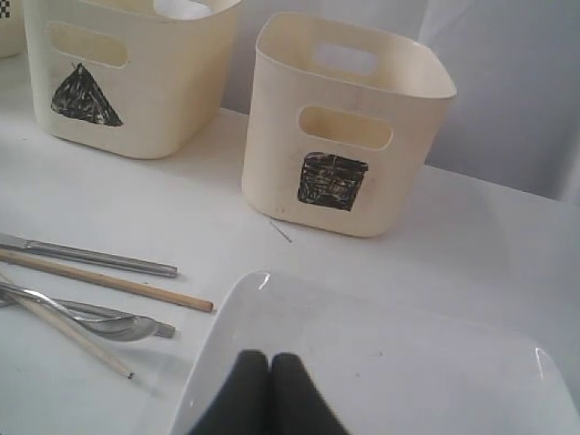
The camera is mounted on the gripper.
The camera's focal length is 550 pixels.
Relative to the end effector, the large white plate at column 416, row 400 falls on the right.
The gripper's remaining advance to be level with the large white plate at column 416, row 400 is 20.1 cm.
